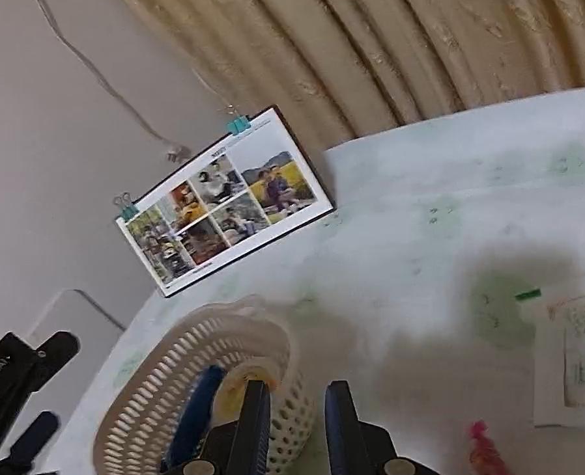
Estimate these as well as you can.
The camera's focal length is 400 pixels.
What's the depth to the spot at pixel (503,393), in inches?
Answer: Roughly 7 in.
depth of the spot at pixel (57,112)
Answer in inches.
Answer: Maybe 36 in.
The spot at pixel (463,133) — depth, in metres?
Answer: Approximately 0.39 m.
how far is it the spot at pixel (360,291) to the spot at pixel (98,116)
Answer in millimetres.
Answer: I'd say 962 mm.
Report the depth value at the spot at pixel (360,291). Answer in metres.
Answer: 0.33 m or so.
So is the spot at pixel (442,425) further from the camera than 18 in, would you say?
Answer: Nope.
